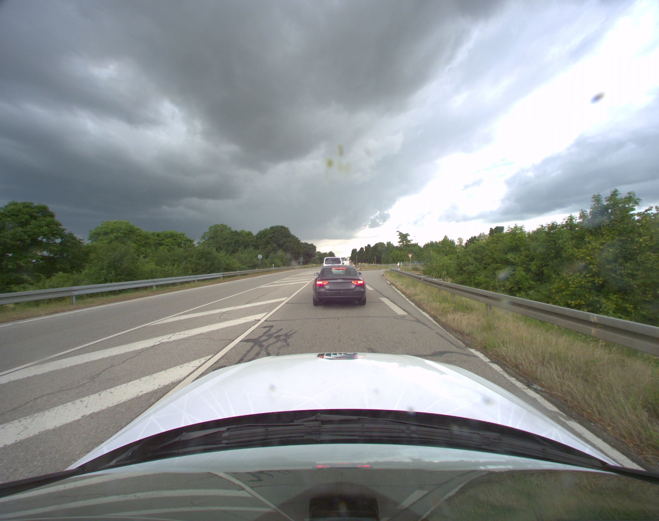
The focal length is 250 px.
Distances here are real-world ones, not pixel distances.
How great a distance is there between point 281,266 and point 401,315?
143 feet

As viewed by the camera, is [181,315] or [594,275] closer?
[181,315]

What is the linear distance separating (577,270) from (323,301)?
16.3m

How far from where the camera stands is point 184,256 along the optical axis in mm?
19925

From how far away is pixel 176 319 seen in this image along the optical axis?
22.0ft

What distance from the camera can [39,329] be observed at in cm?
589

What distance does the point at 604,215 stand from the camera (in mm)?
13688

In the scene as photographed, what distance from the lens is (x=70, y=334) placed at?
17.7ft

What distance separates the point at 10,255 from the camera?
26694mm

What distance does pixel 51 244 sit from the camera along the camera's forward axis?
93.0ft

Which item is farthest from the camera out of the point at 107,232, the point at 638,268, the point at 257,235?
the point at 257,235

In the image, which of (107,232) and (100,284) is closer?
(100,284)

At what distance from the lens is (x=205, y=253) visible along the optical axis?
72.0 ft

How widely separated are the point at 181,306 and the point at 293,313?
4.50 meters

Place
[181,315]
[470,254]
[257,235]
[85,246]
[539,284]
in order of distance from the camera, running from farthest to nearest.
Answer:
1. [257,235]
2. [85,246]
3. [470,254]
4. [539,284]
5. [181,315]

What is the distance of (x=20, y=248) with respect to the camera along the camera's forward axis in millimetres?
25558

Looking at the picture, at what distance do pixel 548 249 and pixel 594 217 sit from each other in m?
3.34

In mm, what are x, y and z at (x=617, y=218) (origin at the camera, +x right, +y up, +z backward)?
(14377, 2028, -12519)

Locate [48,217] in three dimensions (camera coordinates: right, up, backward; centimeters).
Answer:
(-3276, 470, -2829)

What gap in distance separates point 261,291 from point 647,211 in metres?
19.3

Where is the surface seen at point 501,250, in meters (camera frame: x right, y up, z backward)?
(14.88, 0.71, -21.89)

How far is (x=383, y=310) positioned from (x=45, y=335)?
8009 millimetres

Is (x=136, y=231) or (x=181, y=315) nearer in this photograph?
(x=181, y=315)
